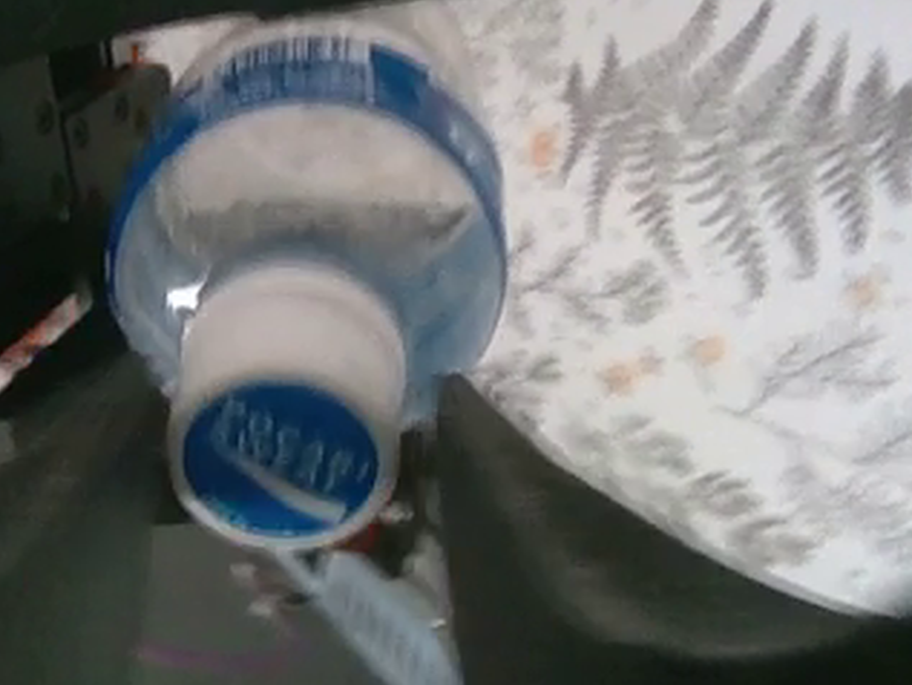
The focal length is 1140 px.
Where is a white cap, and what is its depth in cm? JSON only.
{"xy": [289, 392], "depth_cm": 13.2}
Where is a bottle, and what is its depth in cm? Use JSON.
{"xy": [309, 220], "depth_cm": 16.2}
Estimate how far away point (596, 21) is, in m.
0.434
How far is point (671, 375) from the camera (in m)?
0.406
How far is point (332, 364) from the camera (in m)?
0.132
